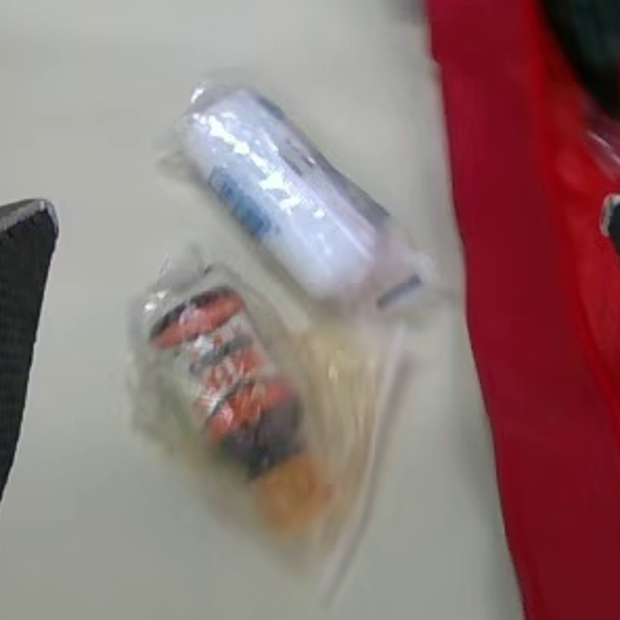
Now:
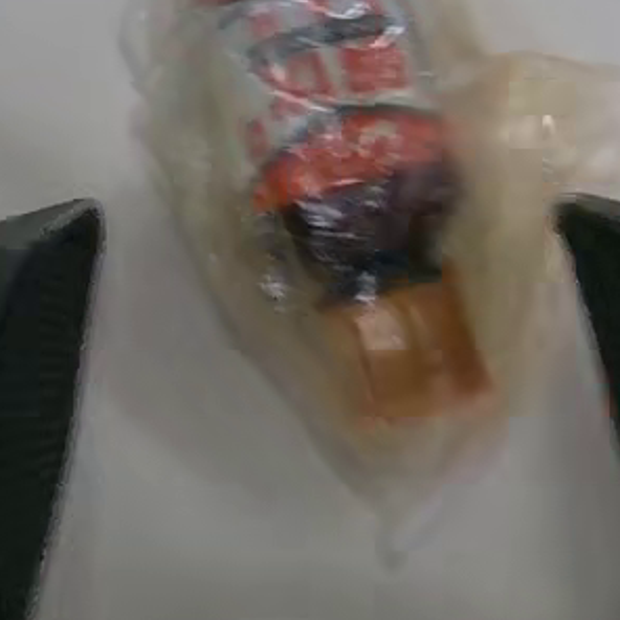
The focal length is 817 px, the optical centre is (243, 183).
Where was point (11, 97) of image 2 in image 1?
[62, 430]
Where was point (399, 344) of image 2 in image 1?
[288, 487]
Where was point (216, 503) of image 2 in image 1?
[240, 596]
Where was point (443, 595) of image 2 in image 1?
[365, 597]
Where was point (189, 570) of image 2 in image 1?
out of view
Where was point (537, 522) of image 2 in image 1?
[397, 542]
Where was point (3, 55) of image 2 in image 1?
[49, 409]
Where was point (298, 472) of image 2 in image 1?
[274, 564]
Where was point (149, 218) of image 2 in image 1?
[154, 465]
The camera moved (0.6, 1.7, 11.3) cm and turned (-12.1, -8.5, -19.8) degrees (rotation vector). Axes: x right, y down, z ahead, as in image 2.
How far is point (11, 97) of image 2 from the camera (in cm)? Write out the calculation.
Same point in image 1: (62, 430)
Lens distortion: small
Without the rotation = (62, 430) rotated by (12.1, 8.5, 19.8) degrees = (148, 199)
Disparity in x = 148 - 11 = 137 px
Pixels from centre = 148 - 243 = -95 px
Depth = (focal length · move right - pixels from centre · move ahead) / disparity = (817 · 0.6 - (-95) · 11.3) / 137 = (490.2 - (-1073.5)) / 137 = 1563.7 / 137 = 11.4 cm
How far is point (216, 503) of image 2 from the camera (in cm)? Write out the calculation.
Same point in image 1: (240, 596)
Lens distortion: small
Without the rotation = (240, 596) rotated by (12.1, 8.5, 19.8) degrees = (254, 397)
Disparity in y = 397 - 503 = -106 px
Pixels from centre = 397 - 183 = 214 px
Depth = (focal length · move down - pixels from centre · move ahead) / disparity = (817 · 1.7 - 214 · 11.3) / (-106) = (1388.9 - 2418.2) / (-106) = -1029.3 / (-106) = 9.7 cm
